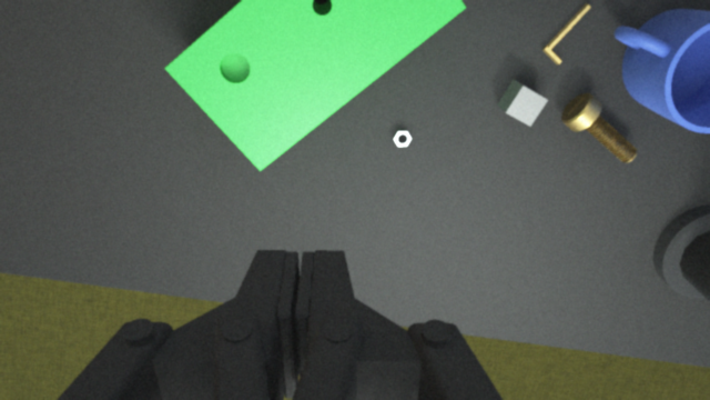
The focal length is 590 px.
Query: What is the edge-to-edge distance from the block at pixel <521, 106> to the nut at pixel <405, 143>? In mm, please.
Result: 77 mm
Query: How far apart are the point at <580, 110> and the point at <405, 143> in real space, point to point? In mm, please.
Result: 142 mm
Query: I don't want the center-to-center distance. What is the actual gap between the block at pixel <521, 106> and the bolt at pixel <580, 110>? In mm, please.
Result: 26 mm
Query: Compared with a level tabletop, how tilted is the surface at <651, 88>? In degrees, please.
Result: 89°
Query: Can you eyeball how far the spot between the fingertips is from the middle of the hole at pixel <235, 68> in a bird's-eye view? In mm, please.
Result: 52 mm
